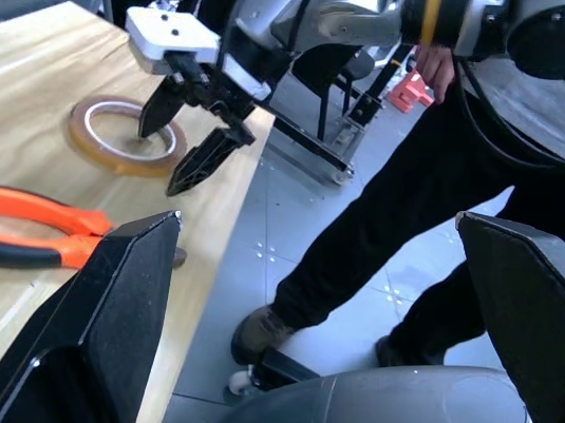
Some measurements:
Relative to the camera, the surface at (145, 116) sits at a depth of 13.8 inches.
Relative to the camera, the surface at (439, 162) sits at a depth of 26.7 inches.
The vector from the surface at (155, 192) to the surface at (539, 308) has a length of 12.2 inches.
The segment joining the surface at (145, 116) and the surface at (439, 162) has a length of 19.6 inches.
